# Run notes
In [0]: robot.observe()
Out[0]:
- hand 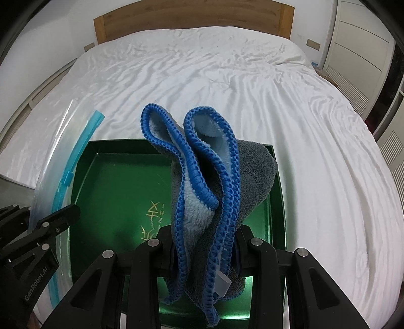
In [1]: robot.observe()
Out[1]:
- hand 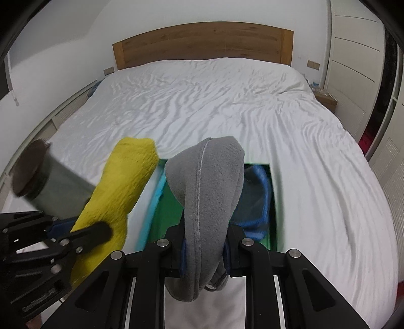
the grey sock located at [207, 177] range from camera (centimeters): 9.1
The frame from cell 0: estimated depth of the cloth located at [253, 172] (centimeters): 8.9
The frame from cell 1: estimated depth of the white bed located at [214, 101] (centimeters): 63.8
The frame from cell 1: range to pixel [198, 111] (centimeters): 57.5
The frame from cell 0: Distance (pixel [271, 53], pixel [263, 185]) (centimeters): 81.3
